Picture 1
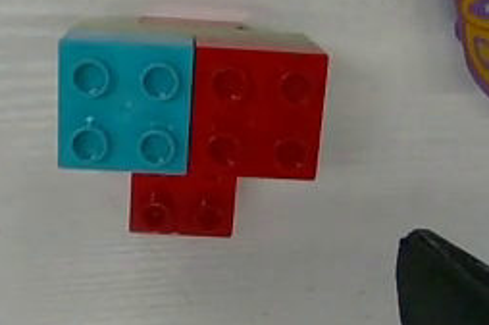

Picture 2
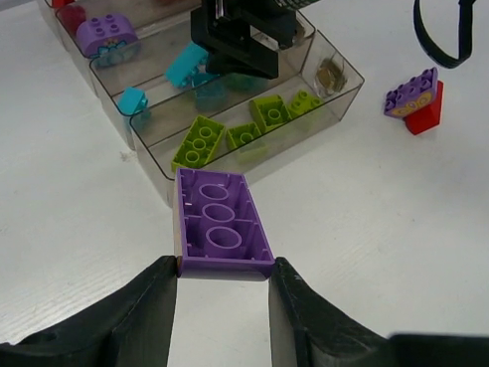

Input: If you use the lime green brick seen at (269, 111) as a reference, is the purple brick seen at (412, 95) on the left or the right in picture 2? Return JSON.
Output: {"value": "right"}
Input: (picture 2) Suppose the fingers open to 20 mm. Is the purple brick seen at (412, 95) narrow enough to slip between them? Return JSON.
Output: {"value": false}
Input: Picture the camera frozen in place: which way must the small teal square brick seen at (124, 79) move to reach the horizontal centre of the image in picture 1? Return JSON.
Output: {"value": "right"}
